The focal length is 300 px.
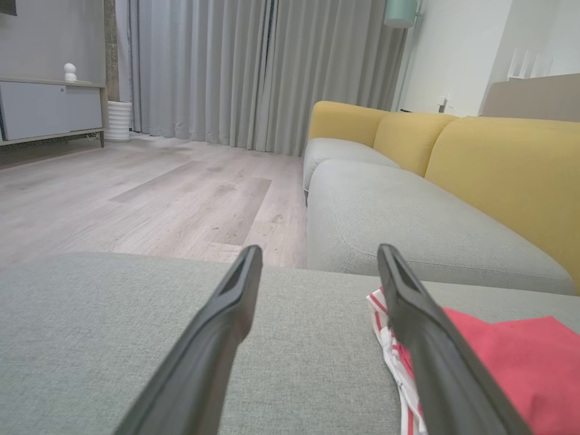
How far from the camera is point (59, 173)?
1836 mm

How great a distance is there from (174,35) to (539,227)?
3.78m

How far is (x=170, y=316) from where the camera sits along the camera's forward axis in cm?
27.8

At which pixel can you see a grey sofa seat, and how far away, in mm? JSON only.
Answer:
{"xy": [414, 223], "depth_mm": 668}

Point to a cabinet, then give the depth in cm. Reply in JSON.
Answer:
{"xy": [9, 111], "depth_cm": 172.6}

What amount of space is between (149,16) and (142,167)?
6.936ft

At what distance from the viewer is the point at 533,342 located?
0.21 metres

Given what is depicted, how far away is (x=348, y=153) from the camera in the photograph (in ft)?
5.85

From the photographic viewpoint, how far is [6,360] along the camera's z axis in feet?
0.72

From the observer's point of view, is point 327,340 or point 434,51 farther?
point 434,51

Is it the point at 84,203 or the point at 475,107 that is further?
the point at 475,107

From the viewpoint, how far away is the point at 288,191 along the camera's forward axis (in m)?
2.12

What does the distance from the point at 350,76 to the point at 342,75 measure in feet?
0.28

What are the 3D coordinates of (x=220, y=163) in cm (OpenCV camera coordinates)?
(-60.9, -47.6, 269.5)

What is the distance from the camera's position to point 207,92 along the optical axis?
137.86 inches

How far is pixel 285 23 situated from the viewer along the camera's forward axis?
10.638 ft

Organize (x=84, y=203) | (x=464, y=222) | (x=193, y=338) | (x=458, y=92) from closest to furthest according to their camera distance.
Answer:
1. (x=193, y=338)
2. (x=464, y=222)
3. (x=84, y=203)
4. (x=458, y=92)

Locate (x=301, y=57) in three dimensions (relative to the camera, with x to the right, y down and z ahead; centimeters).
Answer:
(13.5, -178.7, 334.1)

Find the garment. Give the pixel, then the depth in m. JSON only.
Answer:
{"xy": [541, 368], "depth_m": 0.191}

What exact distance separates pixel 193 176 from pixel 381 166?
4.401 feet
